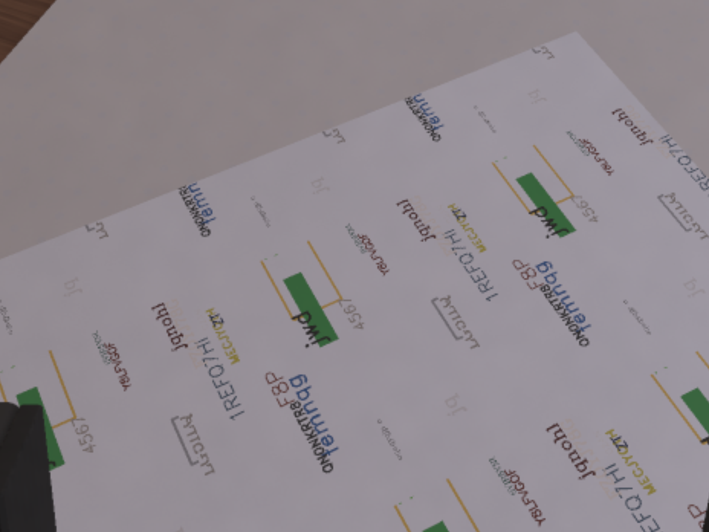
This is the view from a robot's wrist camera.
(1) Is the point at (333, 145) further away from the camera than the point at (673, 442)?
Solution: Yes
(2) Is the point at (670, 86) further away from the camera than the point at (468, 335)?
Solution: Yes
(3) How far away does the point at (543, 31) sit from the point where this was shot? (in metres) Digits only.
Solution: 0.324
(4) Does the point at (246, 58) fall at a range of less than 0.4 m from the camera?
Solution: Yes
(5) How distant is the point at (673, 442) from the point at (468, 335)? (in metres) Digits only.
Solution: 0.059
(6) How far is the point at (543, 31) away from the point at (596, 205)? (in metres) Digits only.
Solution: 0.072
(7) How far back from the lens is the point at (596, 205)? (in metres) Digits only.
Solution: 0.288
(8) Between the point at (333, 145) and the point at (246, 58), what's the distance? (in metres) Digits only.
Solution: 0.047
